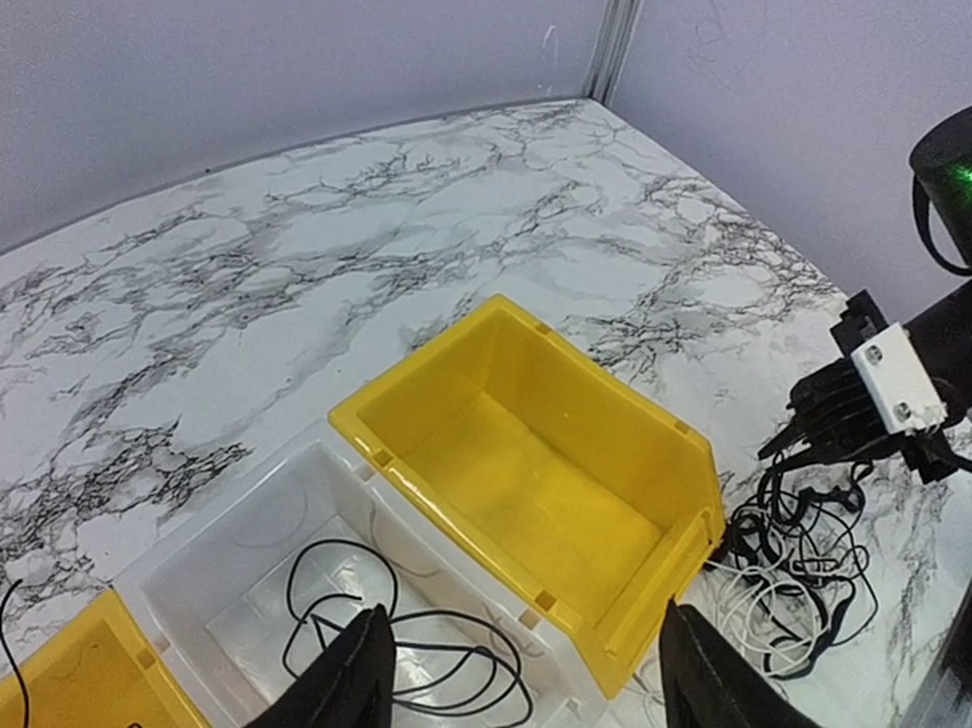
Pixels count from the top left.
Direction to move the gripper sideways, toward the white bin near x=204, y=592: left.
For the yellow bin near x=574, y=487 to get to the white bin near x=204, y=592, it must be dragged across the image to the left.
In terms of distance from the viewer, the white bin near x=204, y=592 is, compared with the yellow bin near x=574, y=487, closer.
